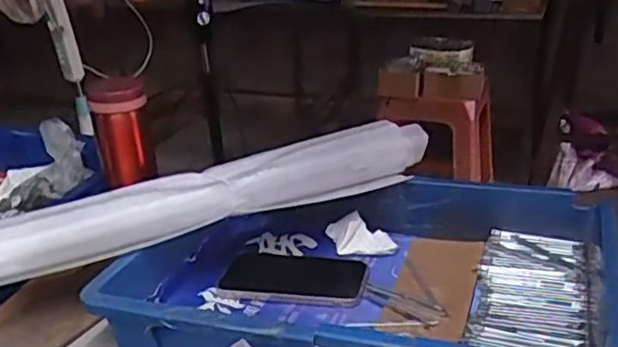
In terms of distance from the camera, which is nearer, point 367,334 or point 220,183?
point 367,334

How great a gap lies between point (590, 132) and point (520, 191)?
1.398m

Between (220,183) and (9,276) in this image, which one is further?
(220,183)

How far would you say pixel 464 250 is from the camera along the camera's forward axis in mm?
684

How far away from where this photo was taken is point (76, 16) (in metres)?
2.105

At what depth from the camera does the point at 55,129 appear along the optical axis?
75.3 cm

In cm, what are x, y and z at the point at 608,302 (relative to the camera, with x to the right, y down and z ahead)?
(26.7, 11.4, 55.6)

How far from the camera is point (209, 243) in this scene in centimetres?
70.2

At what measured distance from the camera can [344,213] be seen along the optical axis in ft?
2.326

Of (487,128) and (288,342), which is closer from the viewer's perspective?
(288,342)

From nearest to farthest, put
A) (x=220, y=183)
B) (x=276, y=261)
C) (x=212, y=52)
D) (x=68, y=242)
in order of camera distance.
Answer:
1. (x=68, y=242)
2. (x=220, y=183)
3. (x=276, y=261)
4. (x=212, y=52)

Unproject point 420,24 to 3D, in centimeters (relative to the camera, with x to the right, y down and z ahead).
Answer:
(28.5, -37.8, 164.9)

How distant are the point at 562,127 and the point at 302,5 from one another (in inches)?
33.14

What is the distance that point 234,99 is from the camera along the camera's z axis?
211.0 cm

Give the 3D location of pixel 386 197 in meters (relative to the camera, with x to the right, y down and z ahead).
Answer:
(0.083, 0.025, 0.681)

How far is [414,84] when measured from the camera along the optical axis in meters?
1.597

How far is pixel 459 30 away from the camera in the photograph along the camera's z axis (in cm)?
162.3

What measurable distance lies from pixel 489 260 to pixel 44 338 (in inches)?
16.78

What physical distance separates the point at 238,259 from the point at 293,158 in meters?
0.142

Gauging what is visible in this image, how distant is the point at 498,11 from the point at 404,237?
3.452ft

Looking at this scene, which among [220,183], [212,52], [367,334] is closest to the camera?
[367,334]

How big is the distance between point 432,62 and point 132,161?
1.079m

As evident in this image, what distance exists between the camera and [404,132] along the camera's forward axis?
676 millimetres
